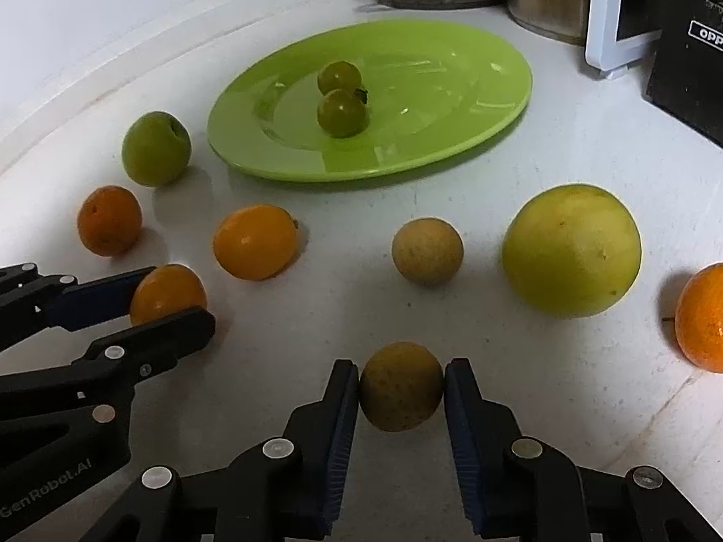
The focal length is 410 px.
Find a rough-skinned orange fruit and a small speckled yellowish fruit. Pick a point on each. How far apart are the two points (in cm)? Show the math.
Rough-skinned orange fruit: pixel (718, 308), depth ≈ 10.9 cm
Small speckled yellowish fruit: pixel (400, 392), depth ≈ 10.9 cm
Gap in the image plane ≈ 11.1 cm
Depth gap = 10.9 − 10.9 = 0.0 cm
Total distance = √(gap in the image plane² + depth gap²) = √(11.1² + 0.0²) = 11.1 cm
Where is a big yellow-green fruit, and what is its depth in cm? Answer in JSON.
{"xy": [570, 248], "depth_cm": 12.1}
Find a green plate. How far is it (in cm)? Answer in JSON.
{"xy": [445, 86], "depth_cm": 25.8}
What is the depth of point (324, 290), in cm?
17.1
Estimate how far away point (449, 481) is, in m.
0.12
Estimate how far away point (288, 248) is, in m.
0.17
